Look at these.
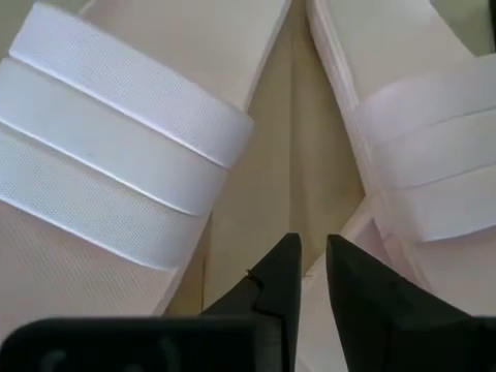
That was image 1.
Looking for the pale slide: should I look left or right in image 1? left
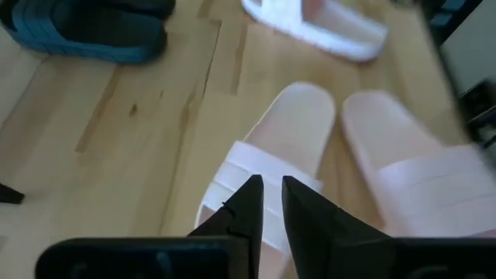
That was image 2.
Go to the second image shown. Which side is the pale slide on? right
